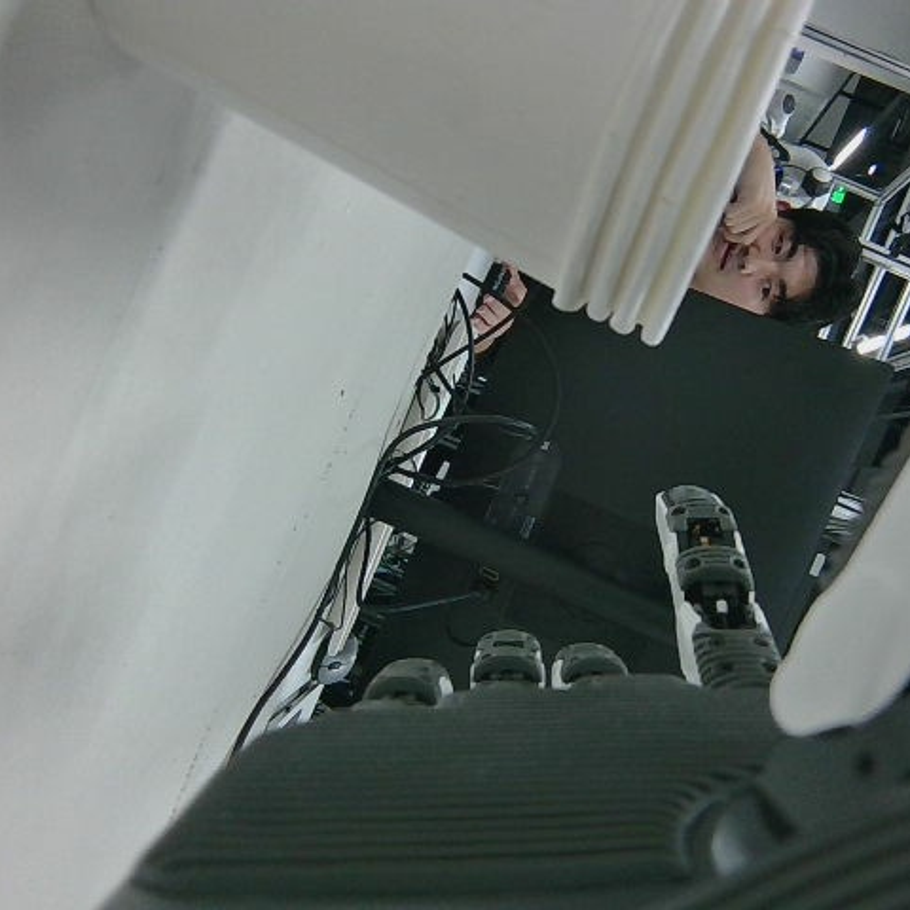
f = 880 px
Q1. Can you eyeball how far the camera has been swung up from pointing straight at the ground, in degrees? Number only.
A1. 83

